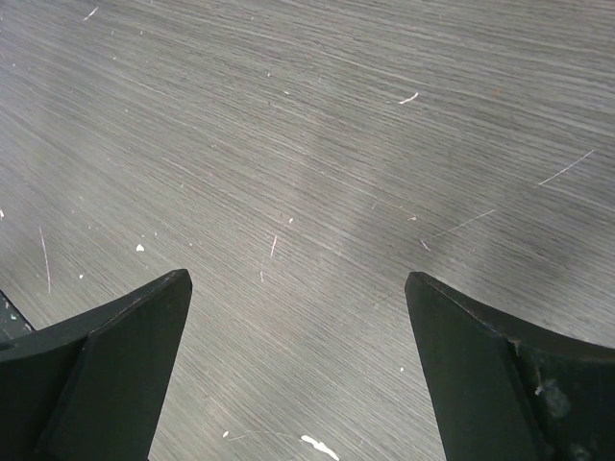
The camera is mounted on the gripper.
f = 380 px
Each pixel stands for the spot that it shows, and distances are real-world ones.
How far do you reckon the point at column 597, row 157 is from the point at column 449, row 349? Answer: Just about 0.147 meters.
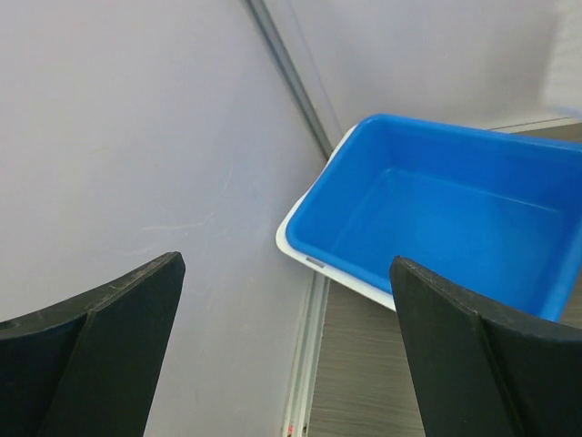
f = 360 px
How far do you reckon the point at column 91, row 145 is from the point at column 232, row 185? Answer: Just about 0.238 meters.
